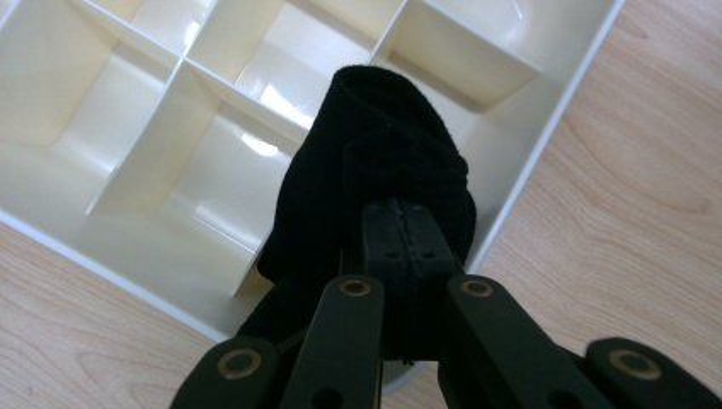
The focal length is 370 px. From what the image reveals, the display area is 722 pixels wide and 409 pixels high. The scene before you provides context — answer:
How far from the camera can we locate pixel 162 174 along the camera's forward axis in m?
0.172

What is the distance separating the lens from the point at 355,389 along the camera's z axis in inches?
1.89

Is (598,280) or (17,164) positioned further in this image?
(598,280)

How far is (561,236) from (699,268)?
7.5cm

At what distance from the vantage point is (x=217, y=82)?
145mm

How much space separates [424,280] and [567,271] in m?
0.143

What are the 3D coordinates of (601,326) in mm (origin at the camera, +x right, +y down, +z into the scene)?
(122, 62, 186)

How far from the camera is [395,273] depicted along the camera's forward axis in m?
0.078

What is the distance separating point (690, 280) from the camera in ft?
0.619

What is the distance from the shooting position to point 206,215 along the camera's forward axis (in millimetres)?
176

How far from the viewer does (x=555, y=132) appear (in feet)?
0.615

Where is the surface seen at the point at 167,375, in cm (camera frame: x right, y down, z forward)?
(-9.1, 8.1, 17.3)

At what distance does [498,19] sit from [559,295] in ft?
0.468

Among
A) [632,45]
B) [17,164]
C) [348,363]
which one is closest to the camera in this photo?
[348,363]

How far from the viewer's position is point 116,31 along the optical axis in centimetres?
16.3

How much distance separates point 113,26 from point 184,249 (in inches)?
3.97

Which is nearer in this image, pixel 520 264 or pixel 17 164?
pixel 17 164
